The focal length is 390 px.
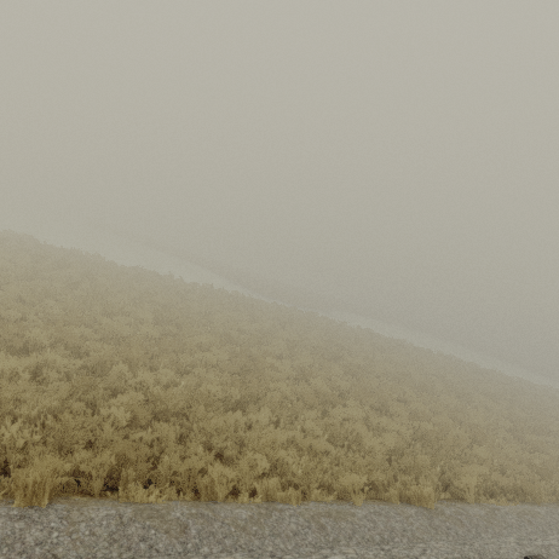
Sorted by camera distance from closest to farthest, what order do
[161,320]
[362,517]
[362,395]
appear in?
[362,517] < [362,395] < [161,320]

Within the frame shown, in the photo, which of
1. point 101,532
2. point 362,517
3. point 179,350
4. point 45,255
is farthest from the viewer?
point 45,255

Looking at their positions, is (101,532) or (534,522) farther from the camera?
(534,522)

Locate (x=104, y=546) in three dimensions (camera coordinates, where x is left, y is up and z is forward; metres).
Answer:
(1.80, -2.76, 3.58)

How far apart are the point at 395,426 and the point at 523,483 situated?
3.09m

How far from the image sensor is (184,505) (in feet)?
15.4

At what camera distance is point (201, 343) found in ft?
46.2

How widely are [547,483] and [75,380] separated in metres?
12.0

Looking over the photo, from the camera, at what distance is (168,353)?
35.8ft

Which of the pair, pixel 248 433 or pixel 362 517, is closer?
pixel 362 517

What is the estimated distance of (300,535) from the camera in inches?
188

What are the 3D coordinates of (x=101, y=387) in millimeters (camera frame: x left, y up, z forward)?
(3507, -2155, 7165)

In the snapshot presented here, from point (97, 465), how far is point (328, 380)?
358 inches

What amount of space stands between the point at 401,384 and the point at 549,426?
7.38 metres

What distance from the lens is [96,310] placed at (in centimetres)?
1339

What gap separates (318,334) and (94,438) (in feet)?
57.9

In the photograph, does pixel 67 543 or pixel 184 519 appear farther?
pixel 184 519

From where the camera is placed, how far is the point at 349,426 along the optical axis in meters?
9.09

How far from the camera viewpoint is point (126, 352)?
9095 mm

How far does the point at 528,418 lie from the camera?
59.9 ft

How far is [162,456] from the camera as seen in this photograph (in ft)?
19.0
